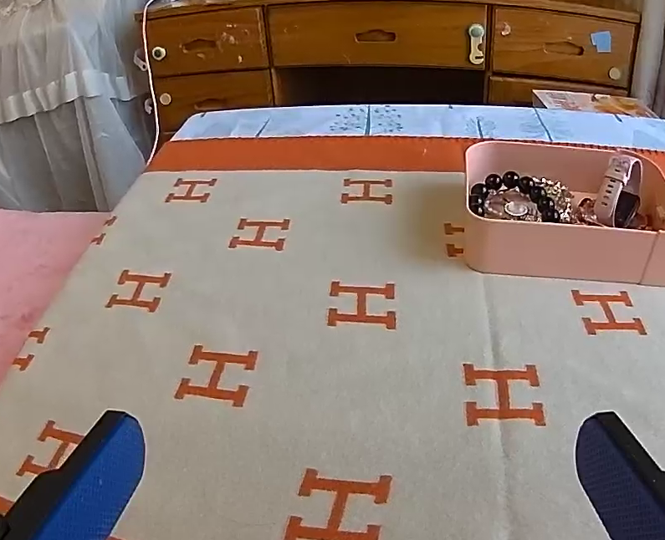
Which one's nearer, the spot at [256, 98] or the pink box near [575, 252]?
The closer one is the pink box near [575, 252].
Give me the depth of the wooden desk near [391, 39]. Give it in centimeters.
Roughly 103.9 cm from the viewpoint.
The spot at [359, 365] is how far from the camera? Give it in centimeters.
About 30.8 cm.
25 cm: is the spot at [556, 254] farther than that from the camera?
Yes
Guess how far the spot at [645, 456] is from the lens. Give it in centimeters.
Somewhere near 8.2 cm.
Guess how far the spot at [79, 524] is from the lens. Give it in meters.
Roughly 0.080 m from the viewpoint.
